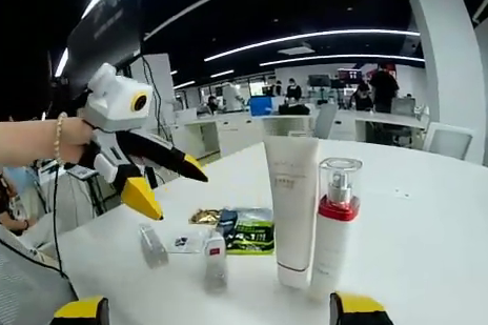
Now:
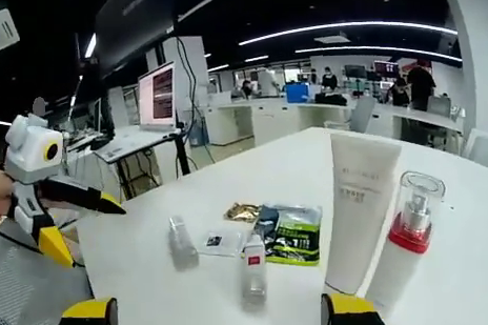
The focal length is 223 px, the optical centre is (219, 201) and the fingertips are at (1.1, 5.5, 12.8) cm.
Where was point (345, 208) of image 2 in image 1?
[281, 195]
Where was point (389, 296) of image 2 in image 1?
[331, 264]
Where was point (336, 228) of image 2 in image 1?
[277, 213]
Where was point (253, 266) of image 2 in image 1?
[214, 256]
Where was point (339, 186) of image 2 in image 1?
[273, 177]
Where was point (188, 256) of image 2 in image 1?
[158, 254]
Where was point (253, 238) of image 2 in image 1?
[214, 234]
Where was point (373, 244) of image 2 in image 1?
[310, 222]
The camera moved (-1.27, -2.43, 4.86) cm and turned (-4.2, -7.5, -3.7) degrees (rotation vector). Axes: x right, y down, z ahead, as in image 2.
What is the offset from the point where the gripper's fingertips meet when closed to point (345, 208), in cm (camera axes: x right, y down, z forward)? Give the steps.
Match in image 1: (281, 195)
Lens distortion: too large to triangulate
Depth ≈ 16.8 cm
Right of the camera ≈ 10.8 cm
Down from the camera ≈ 0.7 cm
From the fingertips = (right, down, depth) − fingertips = (10.8, 0.7, 16.8) − (1.1, 5.5, 12.8) = (9.7, -4.8, 4.0) cm
Would the fingertips close on that exact spot? no
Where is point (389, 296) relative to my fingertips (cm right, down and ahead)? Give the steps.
Match in image 1: (331, 264)
Lens distortion: too large to triangulate
Depth ≈ 13.9 cm
Right of the camera ≈ 15.0 cm
Down from the camera ≈ 8.3 cm
From the fingertips = (right, down, depth) − fingertips = (15.0, 8.3, 13.9) − (1.1, 5.5, 12.8) = (13.9, 2.8, 1.1) cm
Would the fingertips close on that exact spot? no
